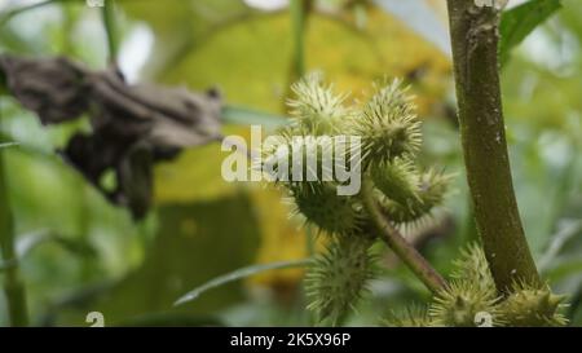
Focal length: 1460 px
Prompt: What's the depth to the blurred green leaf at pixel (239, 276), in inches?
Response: About 15.1 inches

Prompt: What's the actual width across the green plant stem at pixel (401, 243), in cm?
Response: About 0.3 centimeters

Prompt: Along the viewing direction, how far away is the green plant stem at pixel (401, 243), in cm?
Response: About 32.4 centimeters

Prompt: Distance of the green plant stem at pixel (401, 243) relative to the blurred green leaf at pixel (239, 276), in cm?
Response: About 7.2 centimeters

